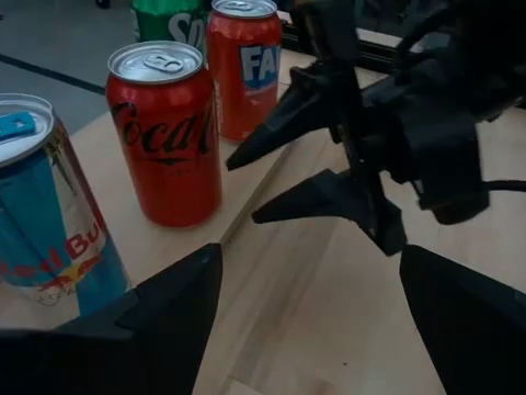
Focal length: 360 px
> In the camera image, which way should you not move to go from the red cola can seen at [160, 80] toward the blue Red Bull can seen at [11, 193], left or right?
right
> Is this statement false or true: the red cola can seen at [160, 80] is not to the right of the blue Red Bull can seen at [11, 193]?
false
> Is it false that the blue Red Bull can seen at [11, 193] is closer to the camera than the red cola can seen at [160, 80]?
no
